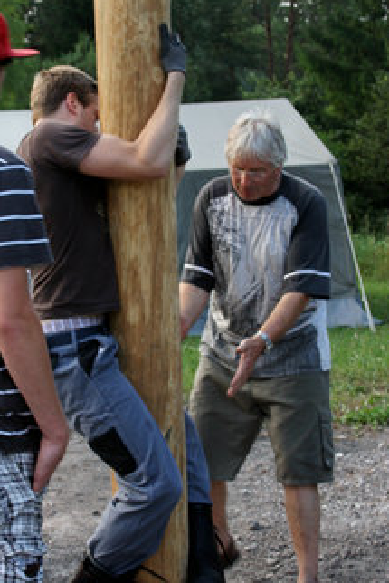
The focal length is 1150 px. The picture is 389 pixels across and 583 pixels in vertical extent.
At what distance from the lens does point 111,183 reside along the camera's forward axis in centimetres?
374

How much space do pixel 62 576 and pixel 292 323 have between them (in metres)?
1.66

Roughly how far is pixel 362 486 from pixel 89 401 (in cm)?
336

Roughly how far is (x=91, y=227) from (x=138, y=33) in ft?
2.10

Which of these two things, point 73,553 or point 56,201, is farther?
point 73,553

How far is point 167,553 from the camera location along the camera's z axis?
3.84 meters

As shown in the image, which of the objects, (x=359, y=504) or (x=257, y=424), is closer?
(x=257, y=424)

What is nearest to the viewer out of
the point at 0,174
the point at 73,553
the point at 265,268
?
the point at 0,174

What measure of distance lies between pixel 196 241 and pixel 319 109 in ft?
130

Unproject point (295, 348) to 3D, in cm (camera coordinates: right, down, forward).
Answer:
(40, 23, 460)

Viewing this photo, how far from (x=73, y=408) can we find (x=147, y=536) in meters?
0.48

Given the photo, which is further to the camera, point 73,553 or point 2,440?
point 73,553

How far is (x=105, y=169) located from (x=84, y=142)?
0.12 m

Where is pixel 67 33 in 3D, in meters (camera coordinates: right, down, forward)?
(-5.05, -10.28, 45.60)

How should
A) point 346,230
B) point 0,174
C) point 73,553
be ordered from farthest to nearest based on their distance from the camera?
1. point 346,230
2. point 73,553
3. point 0,174

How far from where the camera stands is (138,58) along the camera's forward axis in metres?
3.70

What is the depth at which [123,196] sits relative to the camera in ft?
12.2

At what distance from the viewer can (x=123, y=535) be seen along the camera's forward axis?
362cm

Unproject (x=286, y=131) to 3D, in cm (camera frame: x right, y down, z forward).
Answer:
(124, -217, 1564)

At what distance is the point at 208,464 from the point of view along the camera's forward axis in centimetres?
474

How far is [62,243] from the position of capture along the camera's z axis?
3.67 metres

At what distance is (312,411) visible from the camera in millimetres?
4582

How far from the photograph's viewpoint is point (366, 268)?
76.6 ft
